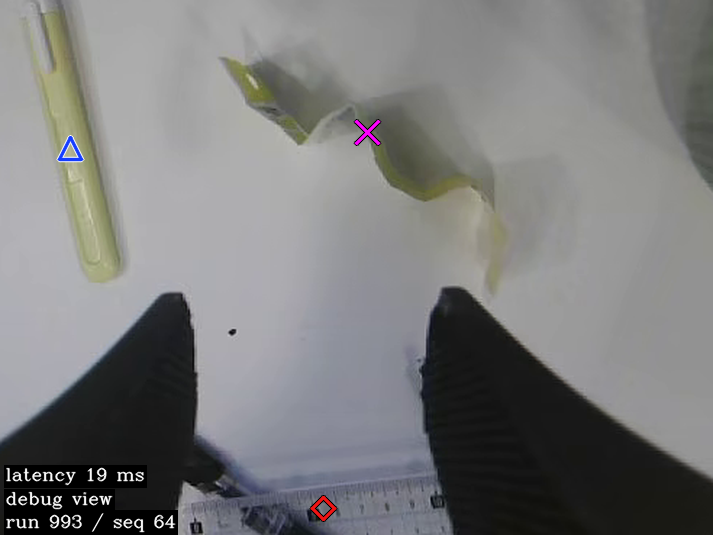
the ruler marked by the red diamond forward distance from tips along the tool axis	0.10m.
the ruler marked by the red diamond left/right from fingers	0.01m to the right.
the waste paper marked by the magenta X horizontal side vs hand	Right.
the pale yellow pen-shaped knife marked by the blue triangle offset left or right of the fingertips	0.10m to the left.
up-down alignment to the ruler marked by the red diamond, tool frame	0.17m down.
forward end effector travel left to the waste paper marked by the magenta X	0.16m.
